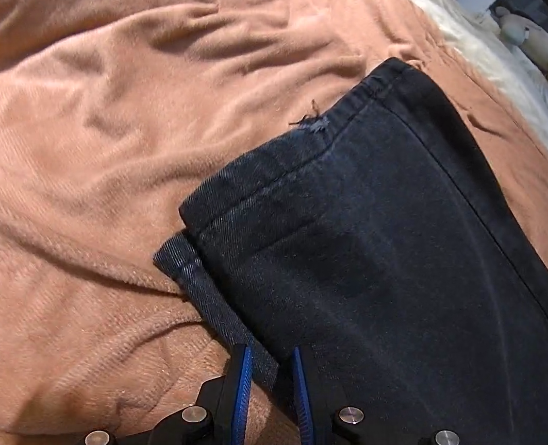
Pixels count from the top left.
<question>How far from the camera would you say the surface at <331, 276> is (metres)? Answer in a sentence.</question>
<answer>The surface at <331, 276> appears at a camera distance of 0.127 metres.</answer>
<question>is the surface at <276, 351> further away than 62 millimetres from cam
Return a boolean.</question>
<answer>true</answer>
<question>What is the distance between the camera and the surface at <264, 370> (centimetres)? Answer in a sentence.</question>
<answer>The surface at <264, 370> has a depth from the camera of 10.4 centimetres.</answer>
